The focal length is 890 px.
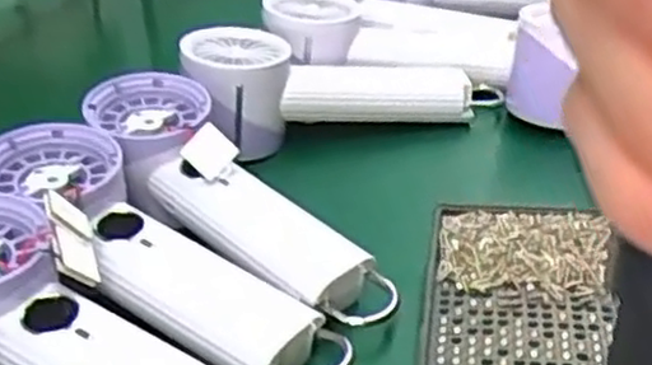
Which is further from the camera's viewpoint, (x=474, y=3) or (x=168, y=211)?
(x=474, y=3)

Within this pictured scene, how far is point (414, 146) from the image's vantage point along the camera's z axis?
0.544 metres

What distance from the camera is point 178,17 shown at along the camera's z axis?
192.2cm

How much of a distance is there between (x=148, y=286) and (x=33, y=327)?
0.051 m

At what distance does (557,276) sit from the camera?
385 mm

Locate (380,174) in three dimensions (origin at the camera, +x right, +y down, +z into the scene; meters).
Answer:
(0.032, -0.005, 0.527)

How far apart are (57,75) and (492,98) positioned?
4.166 ft

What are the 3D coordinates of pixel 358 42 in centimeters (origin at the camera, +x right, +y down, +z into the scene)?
(2.1, -9.0, 56.9)

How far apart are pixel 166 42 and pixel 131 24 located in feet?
0.653

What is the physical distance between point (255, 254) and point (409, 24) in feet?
0.908

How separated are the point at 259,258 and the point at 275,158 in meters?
0.140

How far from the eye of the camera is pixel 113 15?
5.459 ft

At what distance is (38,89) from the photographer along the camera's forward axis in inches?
65.29

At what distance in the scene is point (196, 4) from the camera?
6.383 ft

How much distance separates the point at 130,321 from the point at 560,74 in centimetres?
29.4

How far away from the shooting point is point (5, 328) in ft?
1.109

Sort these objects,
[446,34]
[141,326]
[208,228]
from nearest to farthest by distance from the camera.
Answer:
[141,326] < [208,228] < [446,34]

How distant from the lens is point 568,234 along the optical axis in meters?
0.403

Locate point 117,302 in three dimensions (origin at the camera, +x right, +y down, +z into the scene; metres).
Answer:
(-0.083, 0.048, 0.362)

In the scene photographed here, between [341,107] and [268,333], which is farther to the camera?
[341,107]

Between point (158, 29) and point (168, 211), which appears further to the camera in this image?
point (158, 29)

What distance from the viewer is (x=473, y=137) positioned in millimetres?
545

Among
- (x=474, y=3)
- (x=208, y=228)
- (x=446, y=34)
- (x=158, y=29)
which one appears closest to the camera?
(x=208, y=228)
